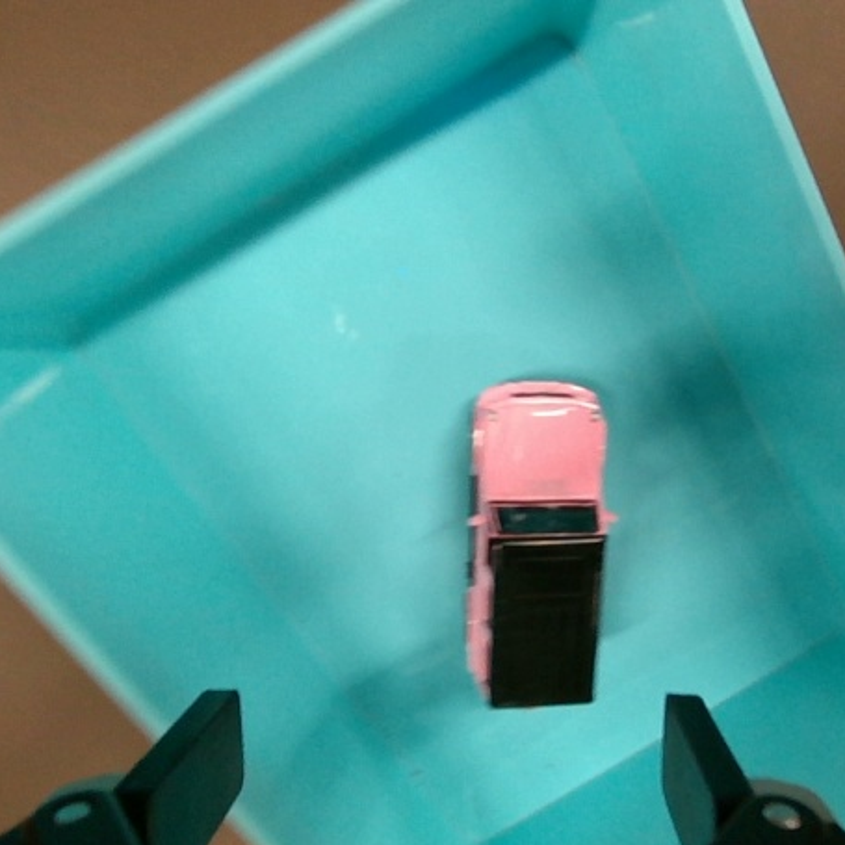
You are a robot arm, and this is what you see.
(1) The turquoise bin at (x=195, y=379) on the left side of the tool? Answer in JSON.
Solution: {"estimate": true}
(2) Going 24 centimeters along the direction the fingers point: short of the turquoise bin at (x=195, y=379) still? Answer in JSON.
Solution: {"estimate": false}
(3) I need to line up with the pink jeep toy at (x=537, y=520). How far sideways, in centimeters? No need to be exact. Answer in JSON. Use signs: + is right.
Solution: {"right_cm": 2}
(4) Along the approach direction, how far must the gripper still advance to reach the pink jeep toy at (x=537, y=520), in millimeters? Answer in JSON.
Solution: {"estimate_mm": 110}
